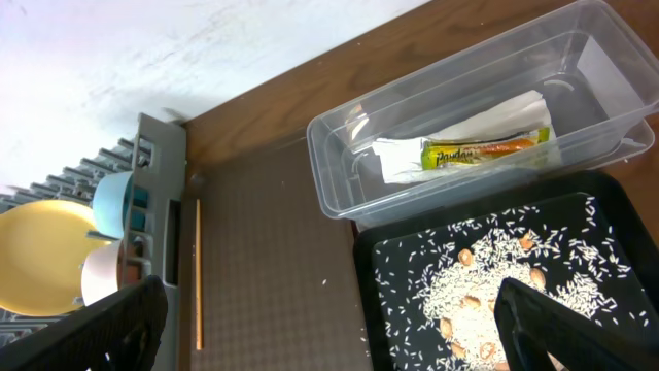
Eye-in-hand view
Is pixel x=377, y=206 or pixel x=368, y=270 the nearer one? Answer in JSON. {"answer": "pixel x=377, y=206"}
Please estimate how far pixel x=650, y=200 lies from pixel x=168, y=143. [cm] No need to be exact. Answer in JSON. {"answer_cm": 68}
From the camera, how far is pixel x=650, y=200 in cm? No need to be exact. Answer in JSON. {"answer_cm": 32}
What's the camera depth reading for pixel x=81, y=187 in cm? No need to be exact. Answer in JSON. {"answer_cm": 67}
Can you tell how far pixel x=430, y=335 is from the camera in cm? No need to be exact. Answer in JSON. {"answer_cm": 36}
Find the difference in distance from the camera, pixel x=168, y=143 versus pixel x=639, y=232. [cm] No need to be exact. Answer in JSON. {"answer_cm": 31}
